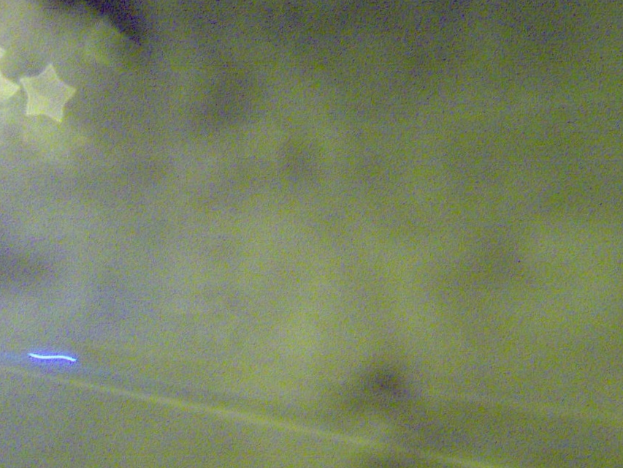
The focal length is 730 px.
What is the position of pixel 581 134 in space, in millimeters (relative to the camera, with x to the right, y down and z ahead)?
(2256, -817, 6310)

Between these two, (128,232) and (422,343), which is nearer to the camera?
(422,343)

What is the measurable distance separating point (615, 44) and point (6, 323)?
961 cm

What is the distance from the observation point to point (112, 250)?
10.2 m

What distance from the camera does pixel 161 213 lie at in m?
9.58

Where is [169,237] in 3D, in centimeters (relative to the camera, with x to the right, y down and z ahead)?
(-187, 4, 947)

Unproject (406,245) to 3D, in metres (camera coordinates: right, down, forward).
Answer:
(0.93, 0.11, 7.30)

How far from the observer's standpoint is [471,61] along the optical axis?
6.78 m

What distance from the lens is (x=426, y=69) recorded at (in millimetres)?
7053

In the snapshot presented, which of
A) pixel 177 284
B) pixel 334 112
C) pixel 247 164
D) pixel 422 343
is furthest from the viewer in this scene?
pixel 177 284

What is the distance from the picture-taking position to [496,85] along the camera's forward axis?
6.70 m

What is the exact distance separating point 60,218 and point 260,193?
13.5ft

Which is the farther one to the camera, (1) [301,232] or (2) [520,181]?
(1) [301,232]

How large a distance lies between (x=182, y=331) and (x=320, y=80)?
3.49 m

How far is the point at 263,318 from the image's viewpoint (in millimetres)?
8317

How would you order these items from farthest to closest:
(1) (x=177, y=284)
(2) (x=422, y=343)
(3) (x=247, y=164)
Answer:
(1) (x=177, y=284)
(3) (x=247, y=164)
(2) (x=422, y=343)

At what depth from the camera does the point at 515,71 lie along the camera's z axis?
6623 mm

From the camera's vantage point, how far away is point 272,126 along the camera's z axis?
8.33 metres

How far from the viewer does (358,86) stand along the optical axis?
755 centimetres

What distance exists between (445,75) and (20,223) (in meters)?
7.78

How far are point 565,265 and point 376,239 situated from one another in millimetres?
1899

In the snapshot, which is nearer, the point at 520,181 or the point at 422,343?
the point at 520,181

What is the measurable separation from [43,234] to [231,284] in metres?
4.27
